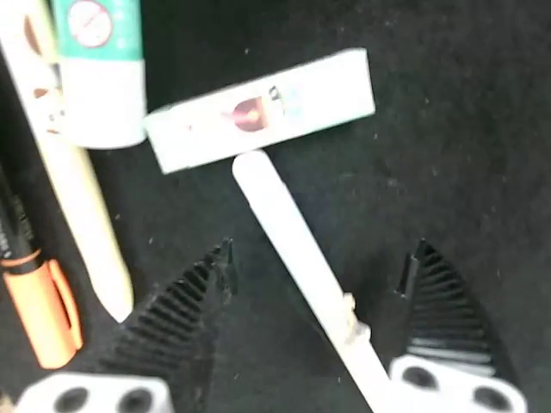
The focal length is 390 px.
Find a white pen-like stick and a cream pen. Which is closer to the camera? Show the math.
White pen-like stick: pixel (272, 204), depth ~ 12.2 cm
Cream pen: pixel (27, 39), depth ~ 10.0 cm
Depths: 10.0 < 12.2
Closer: cream pen
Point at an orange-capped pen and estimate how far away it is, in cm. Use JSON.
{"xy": [35, 280], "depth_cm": 12.7}
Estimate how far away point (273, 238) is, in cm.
13.0
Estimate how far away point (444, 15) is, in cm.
11.5
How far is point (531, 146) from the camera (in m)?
0.132
